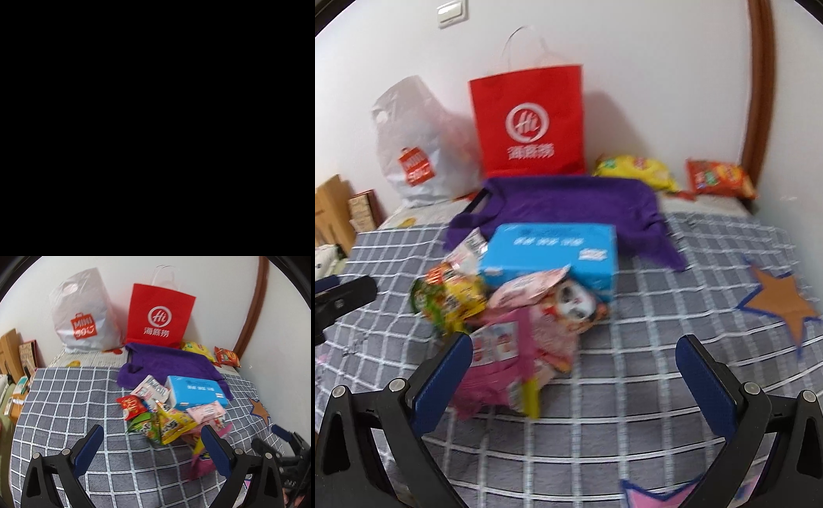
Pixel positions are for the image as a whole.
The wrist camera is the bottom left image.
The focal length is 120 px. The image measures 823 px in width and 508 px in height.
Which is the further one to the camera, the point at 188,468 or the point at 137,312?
the point at 137,312

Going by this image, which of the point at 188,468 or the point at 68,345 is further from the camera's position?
the point at 68,345

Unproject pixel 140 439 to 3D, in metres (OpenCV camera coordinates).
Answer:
(-0.028, 0.110, 0.215)

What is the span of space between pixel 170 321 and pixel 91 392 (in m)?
0.367

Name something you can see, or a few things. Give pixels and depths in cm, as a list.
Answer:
- red paper bag [160,315]: 40.5 cm
- white plastic bag [83,313]: 29.9 cm
- checked bedspread [61,396]: 24.0 cm

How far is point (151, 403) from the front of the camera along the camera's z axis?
0.864ft

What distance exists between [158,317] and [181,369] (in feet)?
0.696

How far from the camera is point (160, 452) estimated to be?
0.201 metres

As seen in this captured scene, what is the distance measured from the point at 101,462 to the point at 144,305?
46.2 centimetres

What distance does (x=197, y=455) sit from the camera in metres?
0.158

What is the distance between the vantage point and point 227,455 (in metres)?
0.061

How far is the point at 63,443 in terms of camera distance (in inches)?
6.38

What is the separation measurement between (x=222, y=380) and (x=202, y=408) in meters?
0.211

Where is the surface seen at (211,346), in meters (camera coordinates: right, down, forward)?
(0.338, -0.223, 0.670)

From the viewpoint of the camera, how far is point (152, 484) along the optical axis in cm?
15.2

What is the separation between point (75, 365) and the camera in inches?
13.35

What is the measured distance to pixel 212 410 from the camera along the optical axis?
22.7cm

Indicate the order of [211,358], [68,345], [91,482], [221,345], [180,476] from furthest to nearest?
1. [221,345]
2. [211,358]
3. [68,345]
4. [180,476]
5. [91,482]
